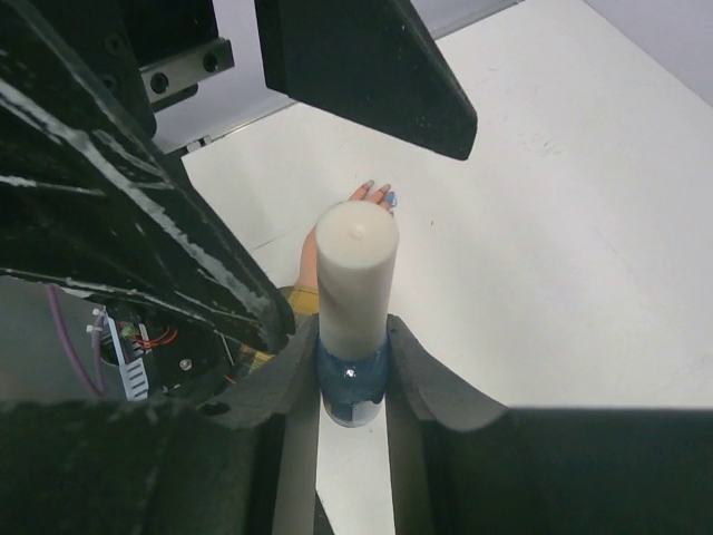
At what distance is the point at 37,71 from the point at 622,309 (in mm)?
569

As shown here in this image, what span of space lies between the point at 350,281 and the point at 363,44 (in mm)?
71

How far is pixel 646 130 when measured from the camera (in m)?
0.596

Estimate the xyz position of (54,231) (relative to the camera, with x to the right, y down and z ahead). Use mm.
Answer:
(-64, -9, 91)

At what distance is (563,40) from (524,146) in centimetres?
22.2

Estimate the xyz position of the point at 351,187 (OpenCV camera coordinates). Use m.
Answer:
(-0.009, -0.119, 0.609)

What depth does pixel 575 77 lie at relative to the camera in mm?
647

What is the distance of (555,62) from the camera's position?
663 millimetres

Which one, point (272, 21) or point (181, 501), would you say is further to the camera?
point (272, 21)

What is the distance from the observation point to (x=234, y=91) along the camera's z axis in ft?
2.316

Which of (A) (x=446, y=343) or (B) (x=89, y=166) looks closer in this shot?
(B) (x=89, y=166)

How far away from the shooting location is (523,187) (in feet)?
1.906

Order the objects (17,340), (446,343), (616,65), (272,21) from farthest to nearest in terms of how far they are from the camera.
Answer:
1. (616,65)
2. (17,340)
3. (446,343)
4. (272,21)

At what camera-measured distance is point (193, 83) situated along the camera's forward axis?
13.9 centimetres

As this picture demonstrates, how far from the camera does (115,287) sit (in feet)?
0.305

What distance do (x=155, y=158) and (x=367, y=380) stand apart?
0.076 metres

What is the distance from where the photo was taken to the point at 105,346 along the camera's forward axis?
551 millimetres
